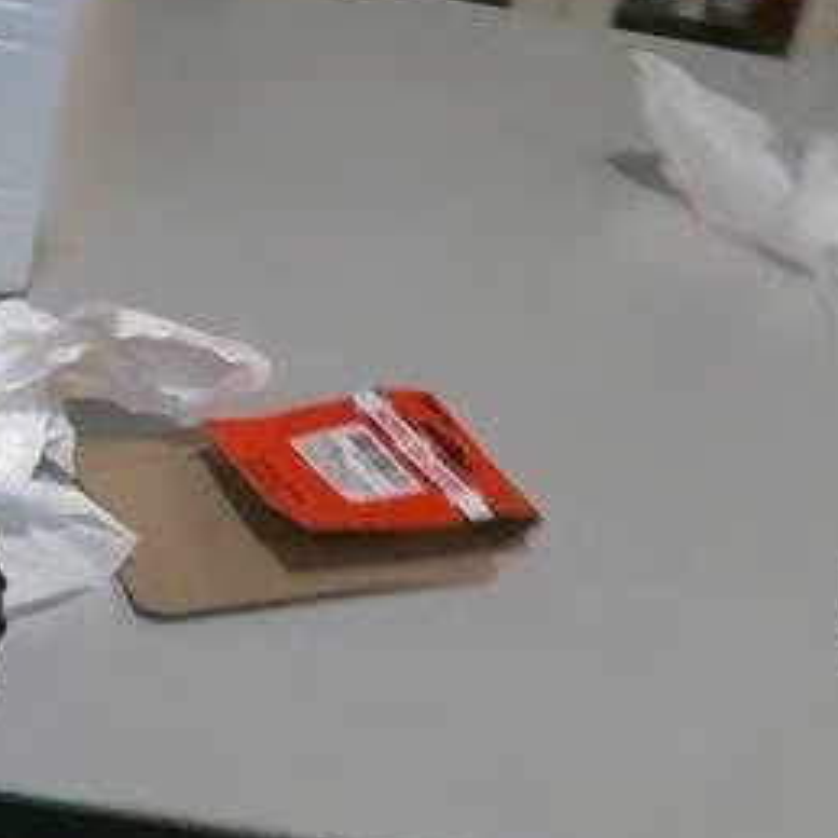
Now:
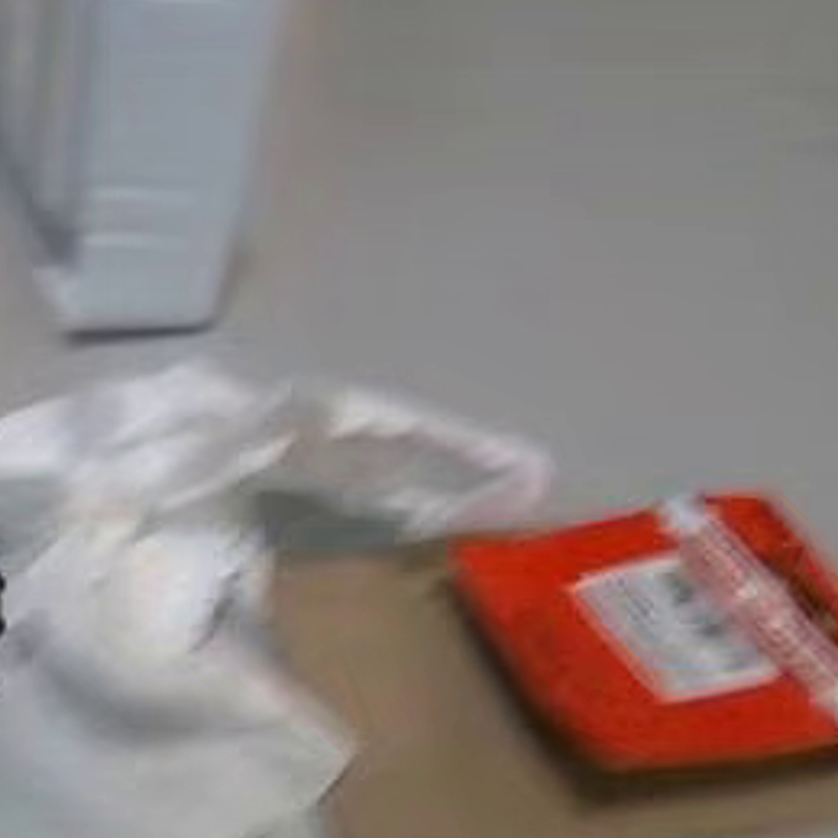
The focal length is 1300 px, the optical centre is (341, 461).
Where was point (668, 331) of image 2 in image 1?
[376, 296]
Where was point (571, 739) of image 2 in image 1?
[286, 535]
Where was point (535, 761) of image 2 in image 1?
[262, 549]
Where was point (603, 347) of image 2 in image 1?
[326, 307]
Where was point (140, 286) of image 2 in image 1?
out of view
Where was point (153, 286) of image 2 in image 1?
out of view
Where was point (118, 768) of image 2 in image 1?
out of view
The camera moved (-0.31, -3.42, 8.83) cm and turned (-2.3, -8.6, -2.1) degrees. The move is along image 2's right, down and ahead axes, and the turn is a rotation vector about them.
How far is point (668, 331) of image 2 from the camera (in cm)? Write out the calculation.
Match in image 1: (376, 296)
Lens distortion: small
Corrected for the turn = (376, 296) rotated by (2.3, 8.6, 2.1) degrees = (582, 245)
Shift in x = 582 - 668 = -86 px
Pixels from centre = 582 - 341 = 241 px
Depth = (focal length * move right - pixels from centre * move ahead) / shift = (1300 * (-0.31) - 241 * 8.83) / (-86) = (-403 - 2128.03) / (-86) = -2531.03 / (-86) = 29.4 cm
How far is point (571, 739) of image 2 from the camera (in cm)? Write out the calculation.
Match in image 1: (286, 535)
Lens distortion: small
Corrected for the turn = (286, 535) rotated by (2.3, 8.6, 2.1) degrees = (480, 484)
Shift in y = 484 - 739 = -255 px
Pixels from centre = 484 - 461 = 23 px
Depth = (focal length * move down - pixels from centre * move ahead) / shift = (1300 * (-3.42) - 23 * 8.83) / (-255) = (-4446 - 203.09) / (-255) = -4649.09 / (-255) = 18.2 cm
